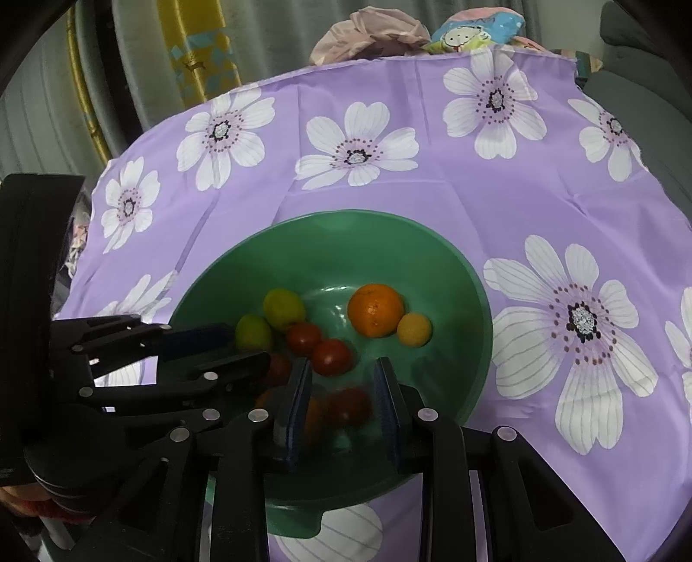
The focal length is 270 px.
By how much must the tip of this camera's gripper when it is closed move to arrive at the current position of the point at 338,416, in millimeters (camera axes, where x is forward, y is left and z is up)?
(27, 5, -39)

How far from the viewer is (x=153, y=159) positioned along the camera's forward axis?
0.46 meters

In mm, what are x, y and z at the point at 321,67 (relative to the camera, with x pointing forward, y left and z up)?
(380, 45, 452)

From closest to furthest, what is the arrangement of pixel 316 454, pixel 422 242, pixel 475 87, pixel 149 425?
pixel 149 425 < pixel 316 454 < pixel 422 242 < pixel 475 87

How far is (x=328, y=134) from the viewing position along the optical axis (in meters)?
0.47

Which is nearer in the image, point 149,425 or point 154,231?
point 149,425

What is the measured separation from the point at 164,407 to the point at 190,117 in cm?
66.3

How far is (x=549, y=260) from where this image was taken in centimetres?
24.4

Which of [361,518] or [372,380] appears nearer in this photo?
[361,518]

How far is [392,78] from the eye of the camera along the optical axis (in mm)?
379

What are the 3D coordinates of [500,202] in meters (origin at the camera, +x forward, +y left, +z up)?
(0.330, -0.231, 0.141)

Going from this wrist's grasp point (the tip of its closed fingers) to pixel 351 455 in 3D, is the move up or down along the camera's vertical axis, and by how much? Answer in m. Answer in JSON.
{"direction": "down", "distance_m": 0.067}

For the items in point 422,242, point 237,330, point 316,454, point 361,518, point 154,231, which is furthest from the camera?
point 154,231

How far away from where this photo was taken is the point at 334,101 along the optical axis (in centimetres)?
43.6

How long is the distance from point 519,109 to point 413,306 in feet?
1.60

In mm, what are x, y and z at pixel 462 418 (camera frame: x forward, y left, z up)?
(89, -46, -48)

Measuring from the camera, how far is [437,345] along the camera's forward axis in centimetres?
18.3

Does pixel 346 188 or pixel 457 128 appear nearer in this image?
pixel 346 188

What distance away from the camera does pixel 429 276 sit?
183 millimetres

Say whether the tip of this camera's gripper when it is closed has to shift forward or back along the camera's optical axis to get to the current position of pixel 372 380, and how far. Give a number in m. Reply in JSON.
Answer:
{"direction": "forward", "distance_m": 0.060}

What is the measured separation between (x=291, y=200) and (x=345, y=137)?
0.684ft

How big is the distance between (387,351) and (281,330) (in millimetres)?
88

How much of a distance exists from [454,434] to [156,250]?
1.725 ft

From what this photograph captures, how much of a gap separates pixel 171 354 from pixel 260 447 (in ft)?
0.34

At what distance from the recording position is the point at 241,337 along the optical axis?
0.676 feet

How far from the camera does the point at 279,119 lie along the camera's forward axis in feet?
1.46

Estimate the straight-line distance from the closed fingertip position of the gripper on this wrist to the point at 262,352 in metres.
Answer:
0.05
